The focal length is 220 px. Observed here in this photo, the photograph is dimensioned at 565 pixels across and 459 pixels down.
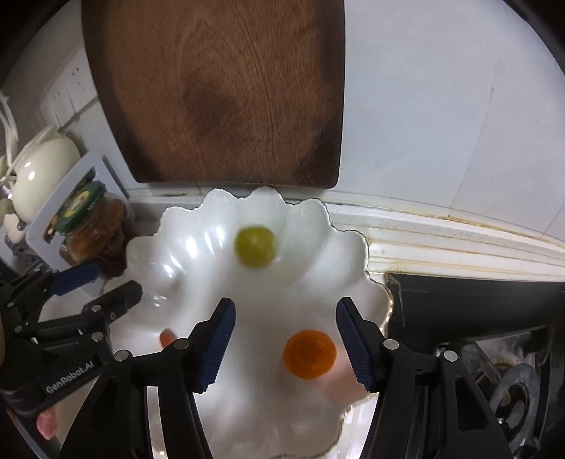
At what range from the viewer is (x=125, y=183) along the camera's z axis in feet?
0.979

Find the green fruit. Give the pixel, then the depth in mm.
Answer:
(254, 246), 246 mm

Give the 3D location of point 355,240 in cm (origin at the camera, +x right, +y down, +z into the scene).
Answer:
(6.5, -0.2, 19.5)

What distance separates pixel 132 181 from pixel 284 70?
12.29 inches

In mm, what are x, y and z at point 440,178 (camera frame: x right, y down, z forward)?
(172, -71, 189)

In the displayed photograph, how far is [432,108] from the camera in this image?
0.134m

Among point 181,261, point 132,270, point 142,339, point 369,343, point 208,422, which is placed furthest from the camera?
point 181,261

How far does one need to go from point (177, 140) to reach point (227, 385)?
0.252 metres

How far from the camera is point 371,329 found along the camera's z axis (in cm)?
8.5

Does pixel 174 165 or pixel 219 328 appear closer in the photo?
pixel 219 328

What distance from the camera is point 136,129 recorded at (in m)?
0.177

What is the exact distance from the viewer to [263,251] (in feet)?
0.817

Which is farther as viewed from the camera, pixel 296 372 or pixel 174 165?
pixel 174 165

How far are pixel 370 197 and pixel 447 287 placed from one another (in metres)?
0.152

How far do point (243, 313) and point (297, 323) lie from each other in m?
0.059

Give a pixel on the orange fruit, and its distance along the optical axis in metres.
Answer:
(310, 354), 0.157 metres

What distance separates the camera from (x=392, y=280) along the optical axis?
0.756 feet

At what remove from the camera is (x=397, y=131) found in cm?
16.6

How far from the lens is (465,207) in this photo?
0.672ft
